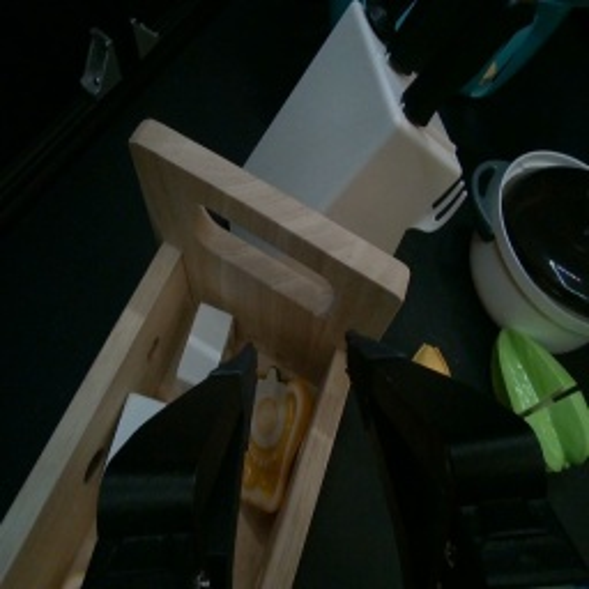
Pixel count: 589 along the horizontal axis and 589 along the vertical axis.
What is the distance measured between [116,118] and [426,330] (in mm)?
311

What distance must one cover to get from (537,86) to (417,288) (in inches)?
10.42

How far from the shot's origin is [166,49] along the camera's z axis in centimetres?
35.9

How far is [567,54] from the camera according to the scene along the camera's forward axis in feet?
1.418

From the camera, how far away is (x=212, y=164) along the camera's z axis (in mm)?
169

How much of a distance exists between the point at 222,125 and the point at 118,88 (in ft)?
0.332

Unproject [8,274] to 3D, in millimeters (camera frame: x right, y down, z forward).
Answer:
(-219, -13, 271)

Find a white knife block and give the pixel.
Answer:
[369, 127]

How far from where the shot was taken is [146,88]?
0.345m

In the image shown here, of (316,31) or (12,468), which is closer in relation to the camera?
(12,468)

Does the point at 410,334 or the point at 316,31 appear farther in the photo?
the point at 316,31

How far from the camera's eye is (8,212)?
0.932 ft

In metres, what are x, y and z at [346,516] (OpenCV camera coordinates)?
(0.034, 0.112, 0.245)

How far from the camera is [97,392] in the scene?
7.28 inches

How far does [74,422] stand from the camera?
17.9 centimetres

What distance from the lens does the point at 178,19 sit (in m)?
0.367

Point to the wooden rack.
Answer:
(254, 254)

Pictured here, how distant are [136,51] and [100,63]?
38mm
